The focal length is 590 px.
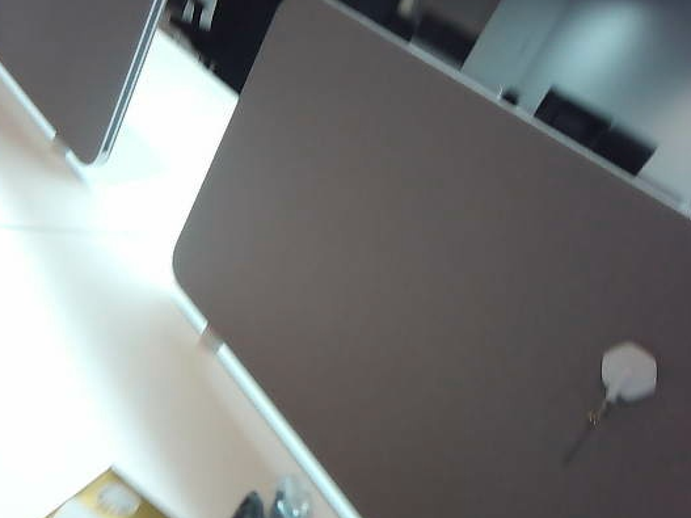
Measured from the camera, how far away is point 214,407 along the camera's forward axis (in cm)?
54.1

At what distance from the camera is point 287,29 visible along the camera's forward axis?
533 mm

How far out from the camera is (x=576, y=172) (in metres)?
0.381

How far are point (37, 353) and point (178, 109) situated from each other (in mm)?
938

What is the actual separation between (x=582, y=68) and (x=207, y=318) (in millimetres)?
4356

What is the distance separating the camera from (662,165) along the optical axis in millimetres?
4000

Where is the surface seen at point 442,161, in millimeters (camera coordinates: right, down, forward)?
(70, -70, 437)

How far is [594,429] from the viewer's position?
37.2 cm

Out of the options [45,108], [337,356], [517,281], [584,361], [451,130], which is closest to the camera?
[584,361]

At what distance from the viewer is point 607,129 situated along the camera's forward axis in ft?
8.874

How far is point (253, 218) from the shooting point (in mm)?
559

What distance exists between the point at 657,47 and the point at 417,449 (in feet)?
14.405

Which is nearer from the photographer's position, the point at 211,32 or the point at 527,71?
the point at 211,32

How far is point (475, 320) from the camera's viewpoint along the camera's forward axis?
420mm

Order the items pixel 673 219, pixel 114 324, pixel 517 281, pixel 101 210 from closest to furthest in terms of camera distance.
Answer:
pixel 673 219
pixel 517 281
pixel 114 324
pixel 101 210

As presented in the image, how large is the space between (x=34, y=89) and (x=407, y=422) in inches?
28.50

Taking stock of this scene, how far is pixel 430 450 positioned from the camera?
44.1 centimetres

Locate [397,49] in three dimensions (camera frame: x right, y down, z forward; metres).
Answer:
(0.040, -0.160, 0.462)

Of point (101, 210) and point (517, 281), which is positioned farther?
point (101, 210)

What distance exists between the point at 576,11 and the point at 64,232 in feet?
14.834

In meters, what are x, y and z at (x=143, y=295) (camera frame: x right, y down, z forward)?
(-0.217, 0.039, 0.634)

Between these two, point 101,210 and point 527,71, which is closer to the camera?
point 101,210

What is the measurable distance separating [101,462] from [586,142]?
2710 millimetres
